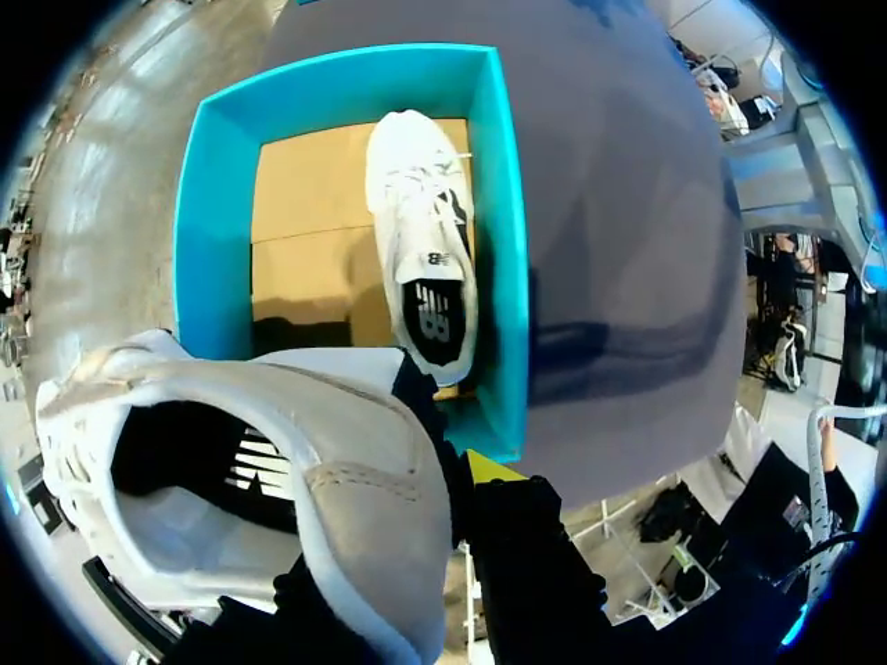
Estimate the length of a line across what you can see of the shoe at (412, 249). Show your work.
True size ≈ 7.2 cm
Edges: (379, 254), (467, 243)
Size in the image = √((467 − 379)² + (254 − 243)²) = 89 px
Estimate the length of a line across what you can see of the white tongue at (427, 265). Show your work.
True size ≈ 4.9 cm
Edges: (396, 267), (458, 264)
Size in the image = √((458 − 396)² + (267 − 264)²) = 62 px
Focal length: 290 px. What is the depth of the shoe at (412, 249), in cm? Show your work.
Depth = focal length × true size / size in the image = 290 × 7.2 / 89 = 23.5 cm
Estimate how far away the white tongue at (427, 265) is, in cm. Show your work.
Depth = focal length × true size / size in the image = 290 × 4.9 / 62 = 22.9 cm
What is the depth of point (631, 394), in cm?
38.0
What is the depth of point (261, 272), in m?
0.307
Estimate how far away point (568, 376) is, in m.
0.365
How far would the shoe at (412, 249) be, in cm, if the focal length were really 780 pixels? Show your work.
Depth = focal length × true size / size in the image = 780 × 7.2 / 89 = 63.1 cm
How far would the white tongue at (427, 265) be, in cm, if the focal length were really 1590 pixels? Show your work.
Depth = focal length × true size / size in the image = 1590 × 4.9 / 62 = 125.7 cm
